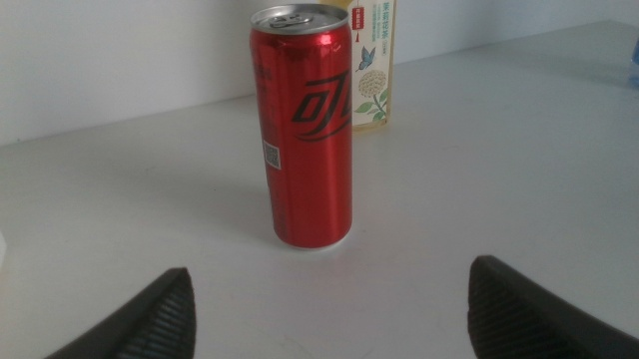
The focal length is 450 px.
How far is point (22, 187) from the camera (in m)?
0.390
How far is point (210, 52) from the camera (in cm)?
49.1
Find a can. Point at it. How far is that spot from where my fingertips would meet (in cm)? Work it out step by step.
Where the fingertips would meet: pixel (334, 296), depth ≈ 11.9 cm
Can: pixel (308, 124), depth ≈ 24.9 cm
Ahead = object depth - fingertip depth = 24.9 - 11.9 = 13.0 cm
Right of the fingertips ≈ -1.0 cm
Down from the fingertips ≈ -6.2 cm
Total distance = √(ahead² + right² + down²) = √(13.0² + (-1.0)² + (-6.2)²) = 14.4 cm
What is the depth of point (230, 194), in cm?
37.0
